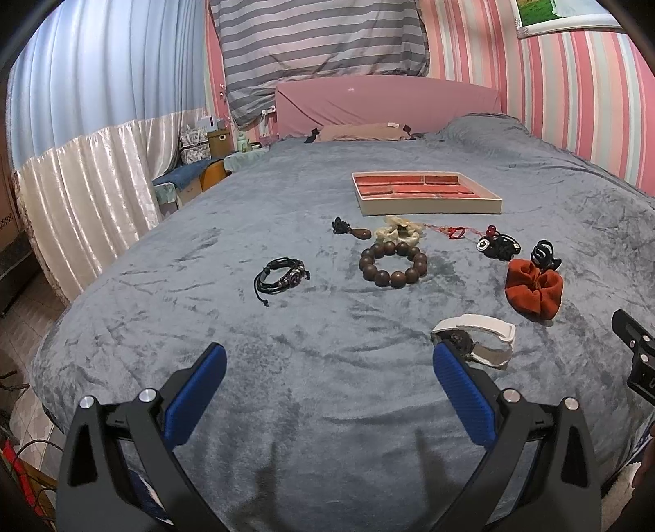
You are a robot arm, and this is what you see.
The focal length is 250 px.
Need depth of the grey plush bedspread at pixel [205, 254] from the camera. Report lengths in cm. 41.2 cm
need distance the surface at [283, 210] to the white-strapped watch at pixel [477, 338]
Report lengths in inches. 18.2 in
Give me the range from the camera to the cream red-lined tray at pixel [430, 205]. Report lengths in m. 0.470 m
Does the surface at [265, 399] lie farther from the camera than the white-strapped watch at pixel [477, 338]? no
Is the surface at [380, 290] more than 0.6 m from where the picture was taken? no
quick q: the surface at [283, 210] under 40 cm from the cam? no
